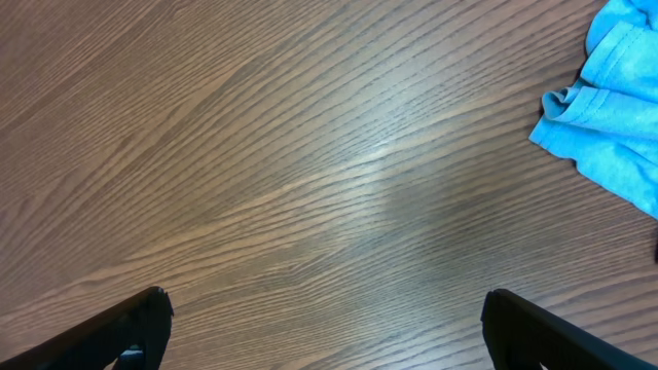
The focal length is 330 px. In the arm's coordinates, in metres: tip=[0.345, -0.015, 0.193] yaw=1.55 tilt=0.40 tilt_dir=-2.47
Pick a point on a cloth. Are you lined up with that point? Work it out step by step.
Cloth: pixel (594, 130)
Going straight down, the gripper lands at: (387, 196)
Gap right in the image ≈ 0.142 m
Gap up in the image ≈ 0.056 m
Image right, in the arm's axes = (cos(yaw), sin(yaw)) = (cos(1.55), sin(1.55)) = (0.021, 1.000)
Image up, in the arm's axes = (-sin(yaw), cos(yaw)) = (-1.000, 0.021)
Move = gap right · image right + gap up · image up = 0.142 · (0.021, 1.000) + 0.056 · (-1.000, 0.021) = (-0.053, 0.143) m
New position = tip + move = (0.345, -0.015) + (-0.053, 0.143) = (0.292, 0.128) m
Distance to move = √((-0.053)² + 0.143²) = 0.153 m
Lined up (within 0.02 m)? 0.153 ≥ 0.02, so no
